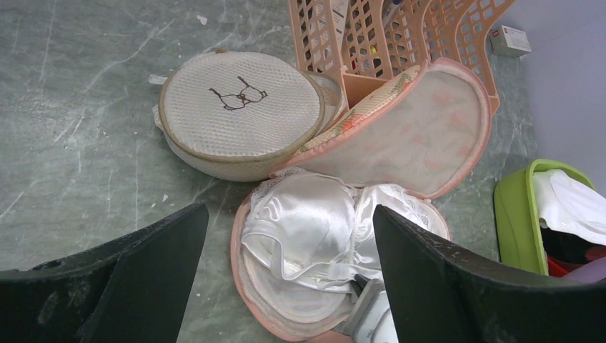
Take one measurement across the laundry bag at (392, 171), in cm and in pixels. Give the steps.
Physical size: about 36.7 cm
Edge pixels: (254, 314), (480, 81)
Apparent size = sqrt((480 - 254)^2 + (314 - 81)^2) = 325 px
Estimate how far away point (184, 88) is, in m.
0.300
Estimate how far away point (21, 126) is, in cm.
26.7
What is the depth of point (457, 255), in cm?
8.5
